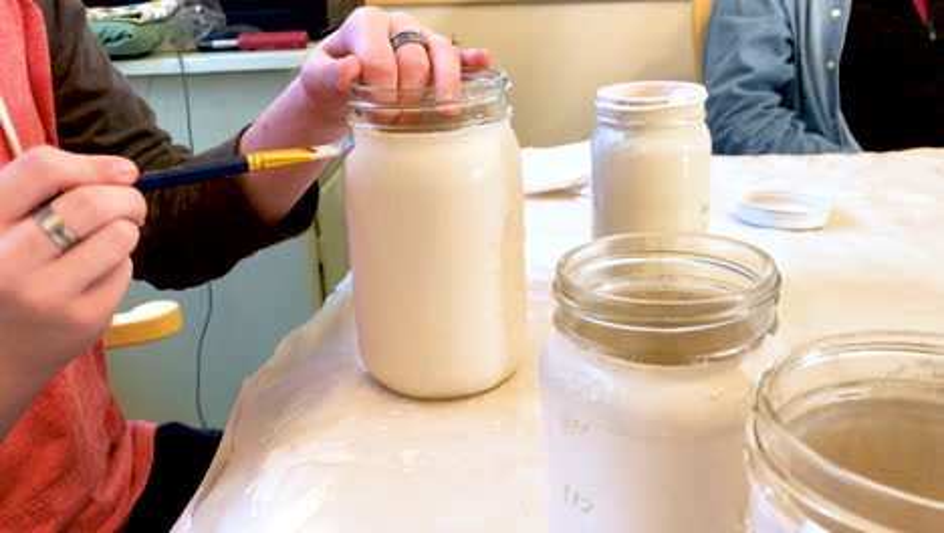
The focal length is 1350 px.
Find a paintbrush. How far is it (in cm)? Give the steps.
Position in the image: (243, 164)
Opposite edges: (136, 184), (351, 146)
Size in the image = √((351 − 136)² + (184 − 146)²) = 218 px
Physical size ≈ 11.8 cm
Depth = focal length × physical size / size in the image = 1350 × 11.8 / 218 = 73.1 cm
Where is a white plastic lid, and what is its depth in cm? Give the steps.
Position in the image: (785, 210)
Opposite edges: (737, 208), (832, 210)
Size in the image = √((832 − 737)² + (210 − 208)²) = 95 px
Physical size ≈ 7.0 cm
Depth = focal length × physical size / size in the image = 1350 × 7.0 / 95 = 99.5 cm
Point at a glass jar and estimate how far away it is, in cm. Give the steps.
Position in the image: (436, 237)
Opposite edges: (432, 91), (440, 394)
Size in the image = √((440 − 432)² + (394 − 91)²) = 303 px
Physical size ≈ 16.4 cm
Depth = focal length × physical size / size in the image = 1350 × 16.4 / 303 = 73.1 cm
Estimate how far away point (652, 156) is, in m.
0.821
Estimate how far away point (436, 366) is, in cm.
73.5
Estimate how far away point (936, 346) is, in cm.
55.0
